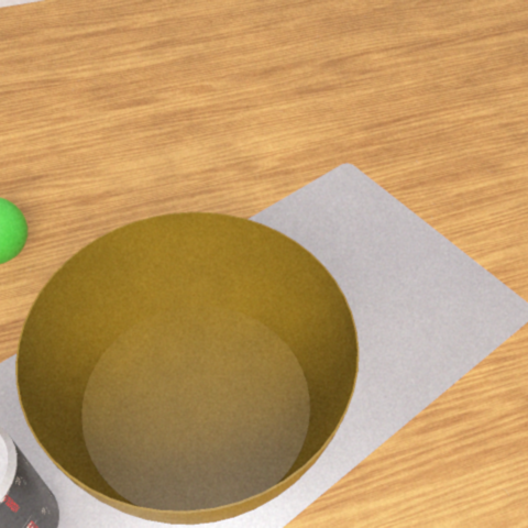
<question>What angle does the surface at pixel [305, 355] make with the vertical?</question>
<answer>20°</answer>
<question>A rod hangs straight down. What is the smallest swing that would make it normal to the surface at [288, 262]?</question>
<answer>82°</answer>
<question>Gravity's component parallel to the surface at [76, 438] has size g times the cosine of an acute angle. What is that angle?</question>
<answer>20°</answer>
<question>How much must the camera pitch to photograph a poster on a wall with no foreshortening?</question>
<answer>52°</answer>
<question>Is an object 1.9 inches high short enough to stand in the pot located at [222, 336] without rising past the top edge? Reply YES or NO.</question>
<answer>YES</answer>
